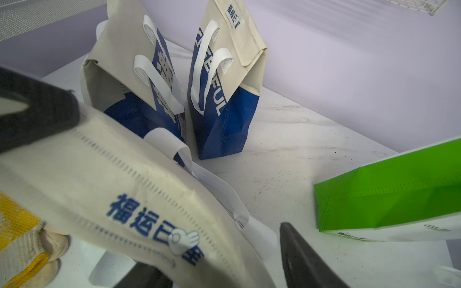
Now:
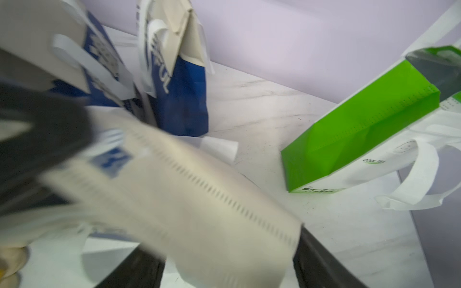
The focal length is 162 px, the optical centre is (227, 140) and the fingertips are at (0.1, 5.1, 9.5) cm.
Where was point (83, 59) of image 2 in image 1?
[154, 77]
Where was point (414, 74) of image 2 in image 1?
out of view
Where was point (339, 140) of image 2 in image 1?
[391, 192]
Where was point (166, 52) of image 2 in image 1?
[225, 78]
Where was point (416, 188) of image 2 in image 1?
out of view
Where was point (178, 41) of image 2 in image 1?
[244, 73]
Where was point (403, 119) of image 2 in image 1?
out of view
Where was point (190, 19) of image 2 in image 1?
[261, 56]
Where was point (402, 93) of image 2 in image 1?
out of view
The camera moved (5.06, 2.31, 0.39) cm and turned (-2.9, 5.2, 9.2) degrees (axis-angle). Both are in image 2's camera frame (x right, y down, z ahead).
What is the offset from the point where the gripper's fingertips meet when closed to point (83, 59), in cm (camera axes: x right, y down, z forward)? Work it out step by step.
Same point in image 1: (154, 77)
Lens distortion: small
Without the rotation = (154, 77) rotated by (2.9, -5.2, -9.2) degrees = (123, 79)
Disparity in x = 123 − 83 = 40 px
Pixels from centre = 123 − 227 = -104 px
Depth = (focal length × move right − pixels from centre × move ahead) / disparity = (162 × 5.06 − (-104) × 0.39) / 40 = (819.72 − (-40.56)) / 40 = 860.28 / 40 = 21.5 cm
Right of the camera ≈ -19.3 cm
Down from the camera ≈ -10.1 cm
Offset = (right, down, depth) − fingertips = (-19.3, -10.1, 21.5) − (0.1, 5.1, 9.5) = (-19.4, -15.2, 12.0) cm
Between the fingers? no
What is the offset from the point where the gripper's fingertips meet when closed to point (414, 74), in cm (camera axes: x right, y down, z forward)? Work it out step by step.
Same point in image 1: out of view, so can't triangulate
Depth ≈ 18.3 cm
Right of the camera ≈ 21.3 cm
Down from the camera ≈ -7.1 cm
Offset = (right, down, depth) − fingertips = (21.3, -7.1, 18.3) − (0.1, 5.1, 9.5) = (21.2, -12.2, 8.8) cm
Between the fingers? no
